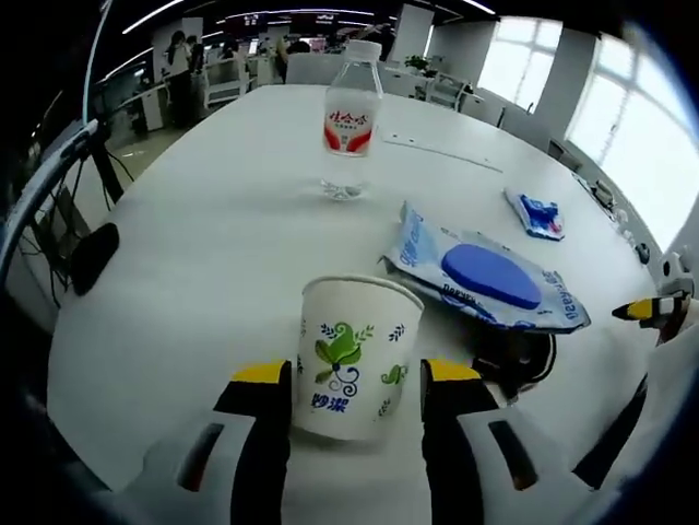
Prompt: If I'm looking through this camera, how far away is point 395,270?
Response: About 16.2 cm

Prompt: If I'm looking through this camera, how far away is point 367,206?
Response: About 25.7 cm

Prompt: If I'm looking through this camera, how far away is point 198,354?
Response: About 13.0 cm

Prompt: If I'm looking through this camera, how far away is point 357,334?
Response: About 10.4 cm

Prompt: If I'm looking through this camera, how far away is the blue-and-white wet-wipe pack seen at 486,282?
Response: About 16.7 cm

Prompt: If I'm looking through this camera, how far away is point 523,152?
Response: About 65.7 cm

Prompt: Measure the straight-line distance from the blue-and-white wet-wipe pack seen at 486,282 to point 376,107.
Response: About 18.0 cm

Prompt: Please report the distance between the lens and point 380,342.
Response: About 10.4 cm

